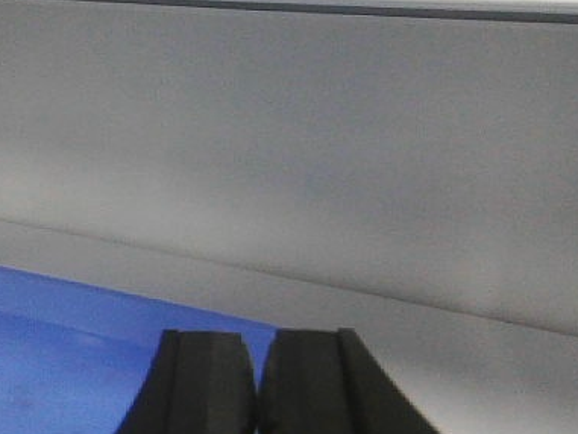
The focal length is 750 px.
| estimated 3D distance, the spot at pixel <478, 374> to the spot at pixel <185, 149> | 380mm |
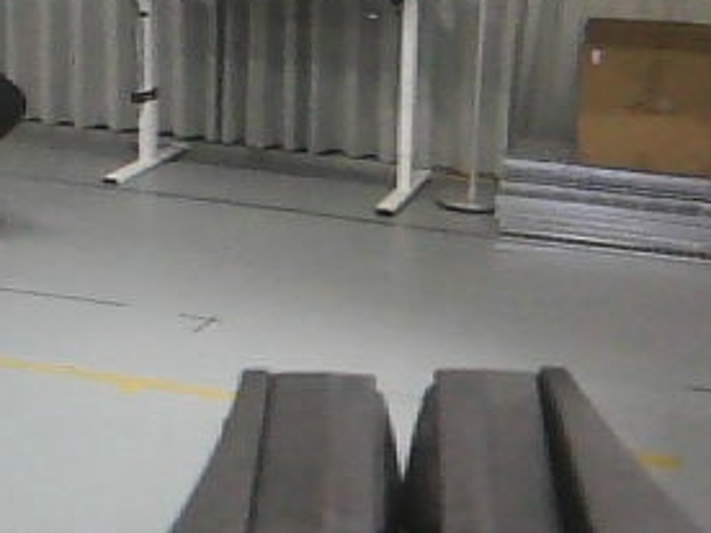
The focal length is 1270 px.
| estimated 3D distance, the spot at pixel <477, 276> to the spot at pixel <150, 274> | 955mm |
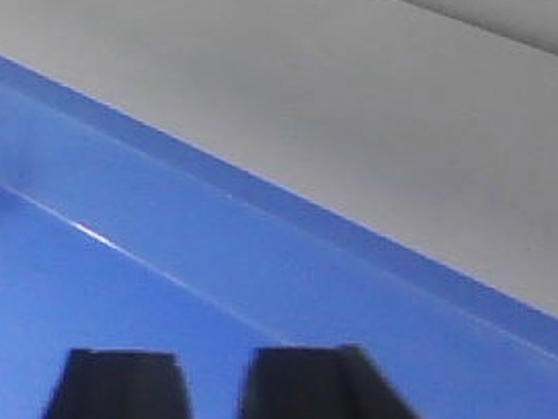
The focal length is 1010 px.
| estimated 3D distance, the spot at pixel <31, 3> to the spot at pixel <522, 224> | 230mm |
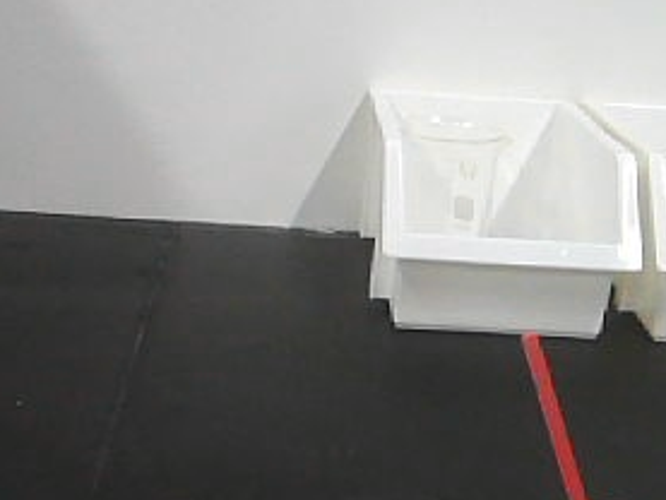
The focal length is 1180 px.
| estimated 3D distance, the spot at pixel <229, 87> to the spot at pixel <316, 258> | 150mm |
